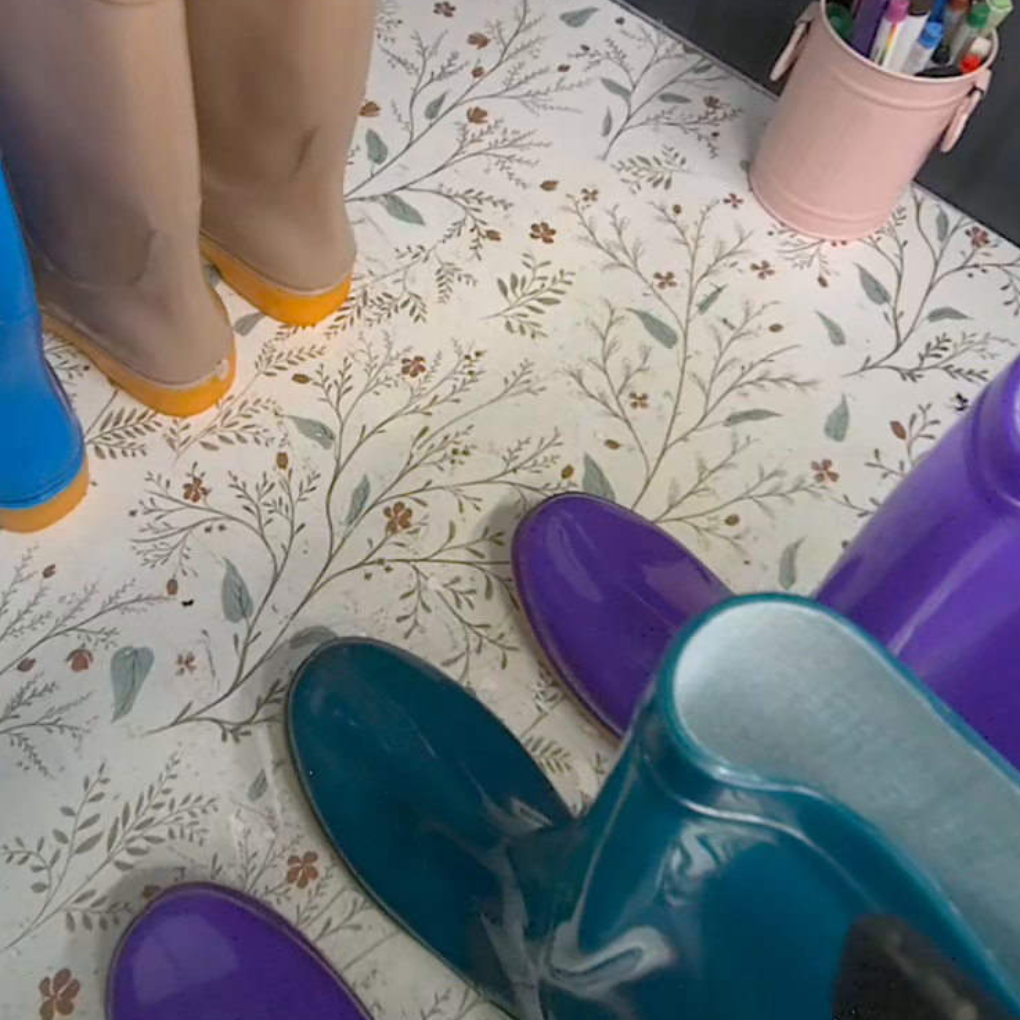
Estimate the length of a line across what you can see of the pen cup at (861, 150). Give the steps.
Real size ≈ 10.6 cm
Edge pixels: (833, 240), (887, 69)
Size in the image = sqrt((887 - 833)^2 + (240 - 69)^2) = 179 px
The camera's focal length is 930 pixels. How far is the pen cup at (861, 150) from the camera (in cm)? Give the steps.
Distance from the camera = focal length * real size / size in the image = 930 * 10.6 / 179 = 55.1 cm
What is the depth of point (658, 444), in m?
0.507
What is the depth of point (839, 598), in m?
0.271
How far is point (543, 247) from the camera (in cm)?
57.6
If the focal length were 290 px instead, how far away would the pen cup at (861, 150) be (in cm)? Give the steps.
Distance from the camera = focal length * real size / size in the image = 290 * 10.6 / 179 = 17.2 cm
